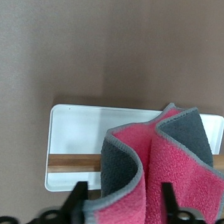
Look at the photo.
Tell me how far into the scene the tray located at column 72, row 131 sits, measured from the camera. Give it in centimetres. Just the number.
29.7
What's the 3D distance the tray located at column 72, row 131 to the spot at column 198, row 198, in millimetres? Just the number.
164
